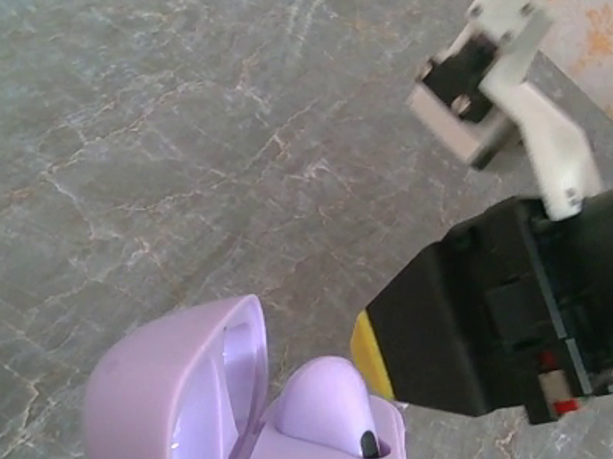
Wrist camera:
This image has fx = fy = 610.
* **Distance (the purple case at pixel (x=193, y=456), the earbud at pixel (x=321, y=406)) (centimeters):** 1.9
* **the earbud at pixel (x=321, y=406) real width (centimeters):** 1.2
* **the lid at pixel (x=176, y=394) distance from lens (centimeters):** 6.2
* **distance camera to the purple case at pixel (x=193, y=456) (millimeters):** 69
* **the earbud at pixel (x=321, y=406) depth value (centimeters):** 8.1
